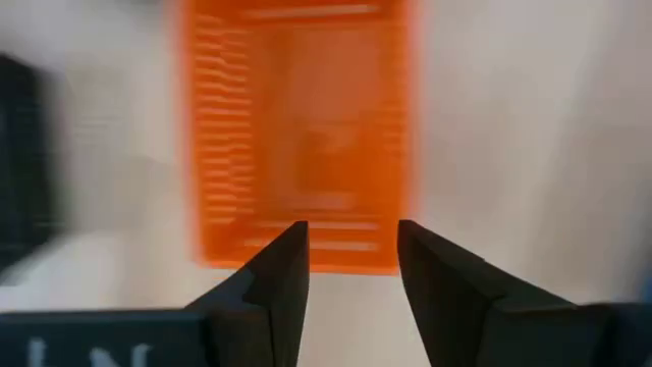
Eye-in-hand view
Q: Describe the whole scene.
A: A blurry view from above shows an orange plastic basket with slotted sides on a pale surface. Two black gripper fingers reach in from the bottom edge, and a dark object is partly visible at the left edge.
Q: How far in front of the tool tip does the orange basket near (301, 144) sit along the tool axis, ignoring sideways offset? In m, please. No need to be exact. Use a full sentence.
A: The along-axis distance from the fingertips to the orange basket near (301, 144) works out to 0.11 m.
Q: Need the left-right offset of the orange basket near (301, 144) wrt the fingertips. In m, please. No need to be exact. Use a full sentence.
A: Laterally, the orange basket near (301, 144) lies away from the gripper tips by 0.03 m left.
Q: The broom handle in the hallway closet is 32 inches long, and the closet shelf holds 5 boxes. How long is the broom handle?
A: The broom handle is 32 inches long.
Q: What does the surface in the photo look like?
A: It is a plain, pale surface that looks off-white or light beige.
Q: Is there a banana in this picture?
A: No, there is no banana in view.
